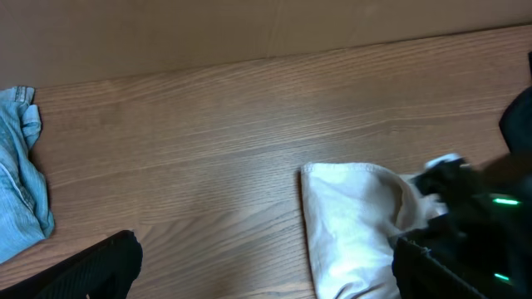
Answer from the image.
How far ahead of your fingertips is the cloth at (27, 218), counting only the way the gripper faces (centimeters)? 21.1
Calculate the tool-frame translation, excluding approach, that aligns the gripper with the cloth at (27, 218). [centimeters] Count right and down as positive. -32.3, 16.9
